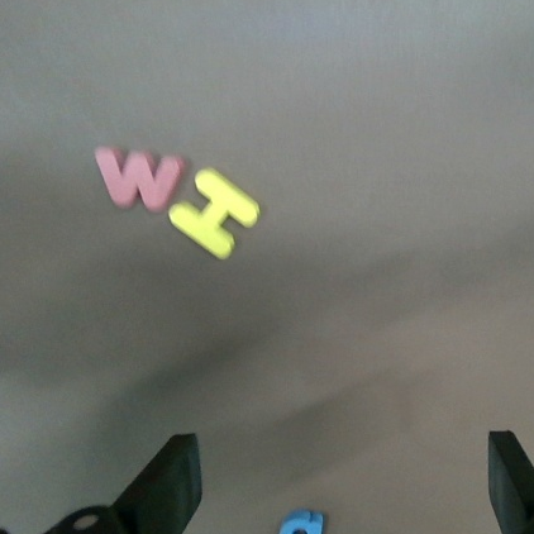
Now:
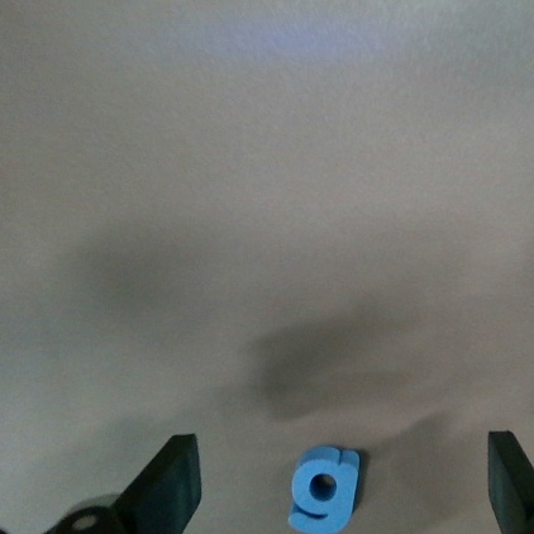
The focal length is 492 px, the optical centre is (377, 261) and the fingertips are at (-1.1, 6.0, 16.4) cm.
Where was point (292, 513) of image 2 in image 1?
out of view
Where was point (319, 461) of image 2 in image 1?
[297, 521]
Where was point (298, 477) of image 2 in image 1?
[282, 531]
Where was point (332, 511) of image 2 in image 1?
out of view
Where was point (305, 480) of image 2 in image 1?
[286, 532]
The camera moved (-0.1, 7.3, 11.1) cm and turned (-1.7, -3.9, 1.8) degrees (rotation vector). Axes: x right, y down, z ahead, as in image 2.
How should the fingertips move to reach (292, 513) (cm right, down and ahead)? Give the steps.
In image 1: out of view, so can't triangulate
Depth ≈ 17.9 cm
Right of the camera = (x - centre x) * depth / focal length = (292 - 377) * 17.9 / 492 = -3.1 cm
Down from the camera = (y - centre y) * depth / focal length = (513 - 261) * 17.9 / 492 = 9.2 cm
Offset = (right, down, depth) - fingertips = (-3.1, 9.2, 17.9) - (-1.1, 6.0, 16.4) = (-2.0, 3.2, 1.5) cm
Is that point where the fingertips would close? no
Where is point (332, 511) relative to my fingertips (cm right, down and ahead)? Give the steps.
In image 1: out of view, so can't triangulate
Depth ≈ 17.7 cm
Right of the camera = (x - centre x) * depth / focal length = (332 - 377) * 17.7 / 492 = -1.6 cm
Down from the camera = (y - centre y) * depth / focal length = (511 - 261) * 17.7 / 492 = 9.0 cm
Offset = (right, down, depth) - fingertips = (-1.6, 9.0, 17.7) - (-1.1, 6.0, 16.4) = (-0.5, 3.0, 1.3) cm
Is that point where the fingertips would close? no
